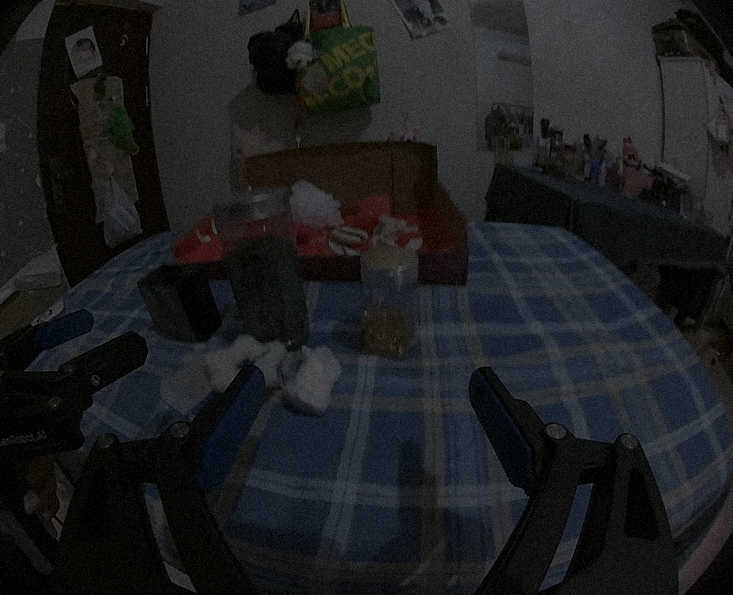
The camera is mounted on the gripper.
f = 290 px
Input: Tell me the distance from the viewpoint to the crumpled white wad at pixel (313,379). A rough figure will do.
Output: 0.18 m.
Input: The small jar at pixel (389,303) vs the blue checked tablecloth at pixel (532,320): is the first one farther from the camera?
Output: No.
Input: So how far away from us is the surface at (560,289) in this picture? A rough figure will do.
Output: 0.29 m.
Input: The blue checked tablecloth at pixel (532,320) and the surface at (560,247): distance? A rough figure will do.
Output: 0.23 m.
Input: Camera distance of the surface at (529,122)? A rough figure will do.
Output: 1.04 m.
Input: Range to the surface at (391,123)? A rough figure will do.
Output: 1.13 m.
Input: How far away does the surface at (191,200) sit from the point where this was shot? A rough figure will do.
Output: 1.39 m.
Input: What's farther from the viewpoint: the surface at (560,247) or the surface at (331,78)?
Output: The surface at (331,78).
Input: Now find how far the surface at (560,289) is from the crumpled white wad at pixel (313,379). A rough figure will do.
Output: 0.29 m.
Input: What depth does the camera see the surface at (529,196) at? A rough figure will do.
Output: 0.85 m.
